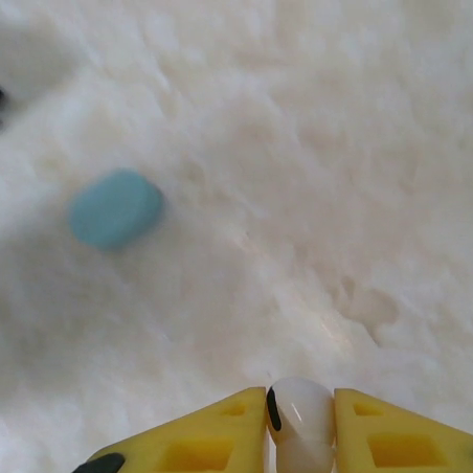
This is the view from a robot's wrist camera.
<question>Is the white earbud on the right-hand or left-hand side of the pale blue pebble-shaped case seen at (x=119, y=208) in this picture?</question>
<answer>Right.</answer>
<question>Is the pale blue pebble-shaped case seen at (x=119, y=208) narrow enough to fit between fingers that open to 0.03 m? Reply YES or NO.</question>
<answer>NO.</answer>
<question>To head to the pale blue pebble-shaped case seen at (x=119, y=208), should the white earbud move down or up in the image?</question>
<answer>Up.</answer>
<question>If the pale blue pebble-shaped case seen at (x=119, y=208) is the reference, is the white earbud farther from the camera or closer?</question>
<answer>Closer.</answer>
